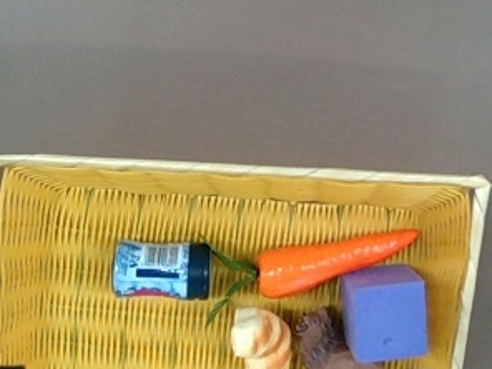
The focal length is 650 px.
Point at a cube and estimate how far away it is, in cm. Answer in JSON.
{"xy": [386, 329], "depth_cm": 51.6}
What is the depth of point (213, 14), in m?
0.541
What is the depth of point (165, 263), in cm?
52.2
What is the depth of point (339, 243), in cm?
54.8
